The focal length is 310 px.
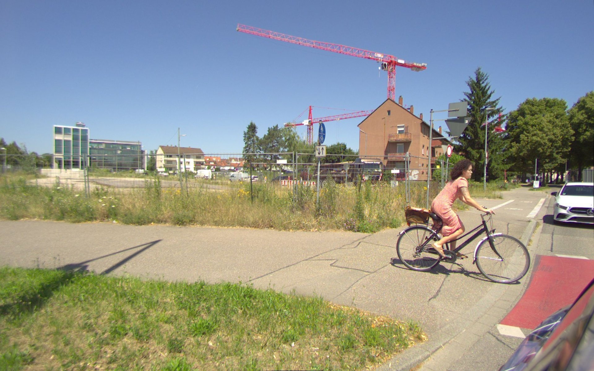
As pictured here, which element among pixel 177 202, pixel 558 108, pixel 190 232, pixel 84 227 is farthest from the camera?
pixel 558 108

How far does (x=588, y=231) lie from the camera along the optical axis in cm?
881

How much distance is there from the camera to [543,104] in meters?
63.0

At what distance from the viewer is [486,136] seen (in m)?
47.7

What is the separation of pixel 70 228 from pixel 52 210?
184 cm

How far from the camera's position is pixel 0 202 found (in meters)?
9.34

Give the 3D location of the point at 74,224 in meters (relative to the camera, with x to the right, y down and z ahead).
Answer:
(-5.84, 1.10, 8.21)

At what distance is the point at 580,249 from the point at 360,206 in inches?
186

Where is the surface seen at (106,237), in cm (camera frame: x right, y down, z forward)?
(-412, 117, 679)

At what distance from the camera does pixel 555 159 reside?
53094 millimetres

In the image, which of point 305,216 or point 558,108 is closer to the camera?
point 305,216

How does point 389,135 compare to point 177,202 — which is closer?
point 177,202

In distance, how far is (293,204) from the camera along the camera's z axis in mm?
8670

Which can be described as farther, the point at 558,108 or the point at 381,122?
the point at 558,108

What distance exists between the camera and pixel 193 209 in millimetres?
8777

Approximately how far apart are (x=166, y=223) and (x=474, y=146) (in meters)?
49.1

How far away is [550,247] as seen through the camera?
22.2 feet

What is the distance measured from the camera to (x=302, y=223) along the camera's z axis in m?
7.69

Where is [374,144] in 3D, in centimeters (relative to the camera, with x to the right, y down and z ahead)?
(1288, -574, 4829)

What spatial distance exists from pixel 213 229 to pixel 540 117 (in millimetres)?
73409

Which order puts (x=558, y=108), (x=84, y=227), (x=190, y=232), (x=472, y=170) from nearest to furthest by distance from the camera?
(x=190, y=232)
(x=84, y=227)
(x=472, y=170)
(x=558, y=108)

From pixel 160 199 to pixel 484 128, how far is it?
50.8 m

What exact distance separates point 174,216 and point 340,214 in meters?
4.45
